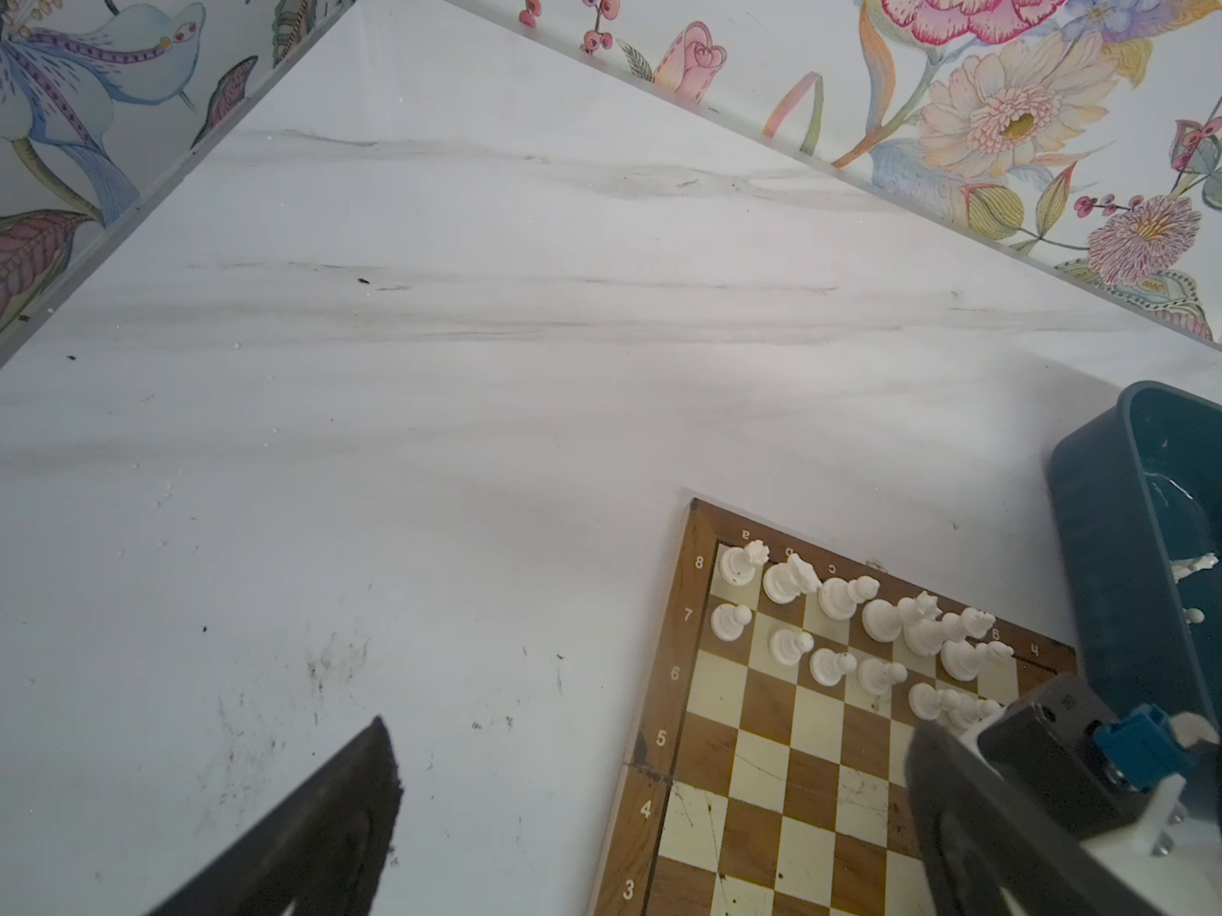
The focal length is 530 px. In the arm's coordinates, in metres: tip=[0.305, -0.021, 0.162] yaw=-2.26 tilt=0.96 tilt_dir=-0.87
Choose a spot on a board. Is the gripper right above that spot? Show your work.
Board: at (763, 838)
Spot straight below the gripper: (555, 751)
Offset right in the image: about 0.087 m
Offset up in the image: about -0.031 m
Image right, in the arm's axes = (cos(yaw), sin(yaw)) = (cos(-2.26), sin(-2.26)) = (-0.636, -0.772)
Image up, in the arm's axes = (-sin(yaw), cos(yaw)) = (0.772, -0.636)
Move = offset right * image right + offset up * image up = 0.087 * (-0.636, -0.772) + (-0.031) * (0.772, -0.636) = (-0.079, -0.047) m
Target = tip + move = (0.305, -0.021) + (-0.079, -0.047) = (0.226, -0.068) m
Distance to move = sqrt((-0.079)^2 + (-0.047)^2) = 0.092 m
Lined up (within 0.02 m)? 0.092 >= 0.02, so no
